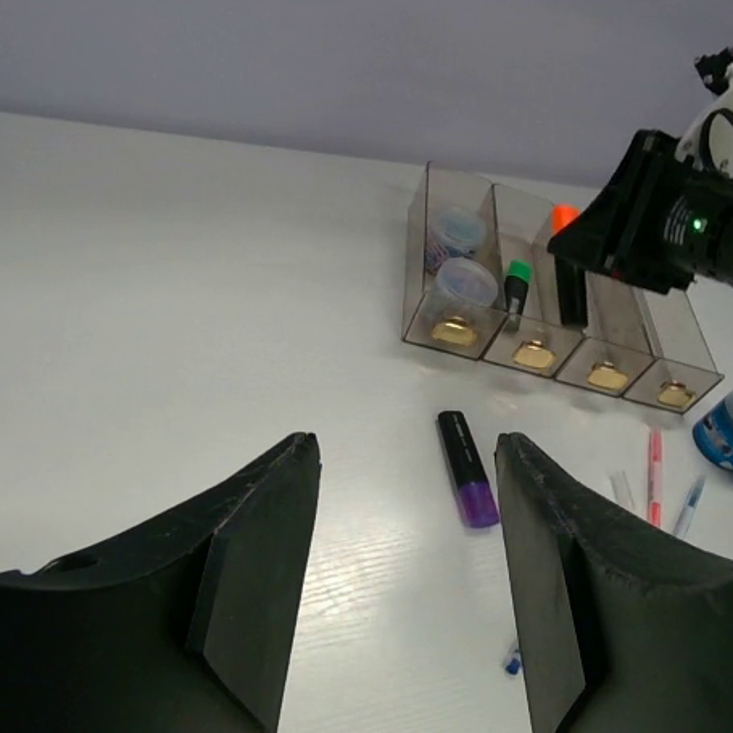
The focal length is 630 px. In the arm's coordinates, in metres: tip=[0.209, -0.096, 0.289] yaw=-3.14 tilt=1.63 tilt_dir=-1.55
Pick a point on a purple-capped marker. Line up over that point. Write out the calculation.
Purple-capped marker: pixel (477, 503)
Going straight down, the gripper lands at: (248, 727)
Gap right in the image ≈ 0.138 m
Gap up in the image ≈ 0.160 m
Image right, in the arm's axes = (cos(yaw), sin(yaw)) = (cos(-3.14), sin(-3.14)) = (-1.000, -0.002)
Image up, in the arm's axes = (-sin(yaw), cos(yaw)) = (0.002, -1.000)
Move = gap right × image right + gap up × image up = 0.138 × (-1.000, -0.002) + 0.160 × (0.002, -1.000) = (-0.138, -0.160) m
New position = tip + move = (0.209, -0.096) + (-0.138, -0.160) = (0.071, -0.256) m
Distance to move = √((-0.138)² + (-0.160)²) = 0.211 m
Lined up to begin with (within 0.02 m)? 0.211 ≥ 0.02, so no
